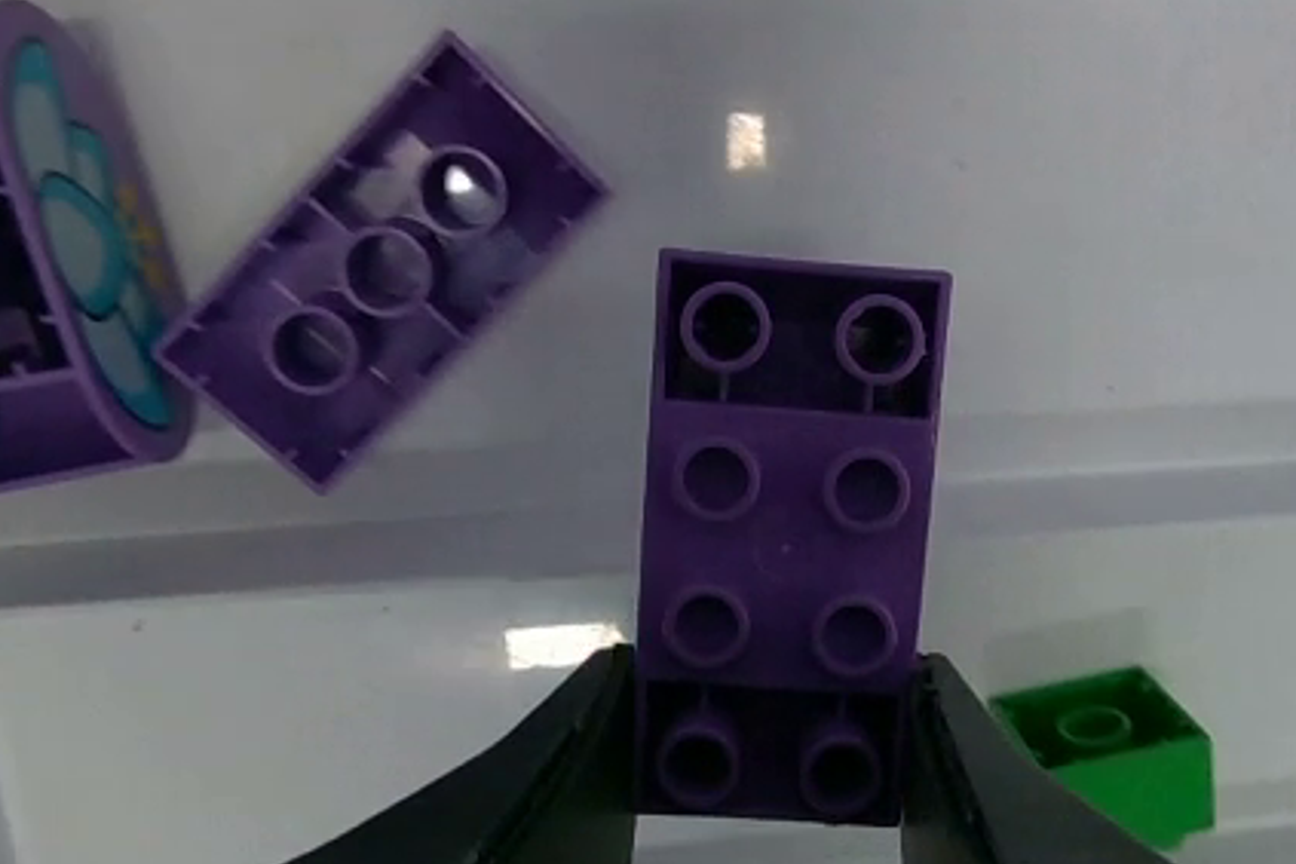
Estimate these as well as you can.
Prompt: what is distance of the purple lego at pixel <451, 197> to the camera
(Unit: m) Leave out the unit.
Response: 0.177

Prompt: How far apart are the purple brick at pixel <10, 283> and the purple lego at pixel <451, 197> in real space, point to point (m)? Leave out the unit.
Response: 0.058

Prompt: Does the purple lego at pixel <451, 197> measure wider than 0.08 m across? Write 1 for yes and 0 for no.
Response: 0

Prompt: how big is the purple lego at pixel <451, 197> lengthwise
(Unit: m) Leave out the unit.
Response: 0.063

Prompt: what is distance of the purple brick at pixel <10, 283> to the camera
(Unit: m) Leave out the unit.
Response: 0.153

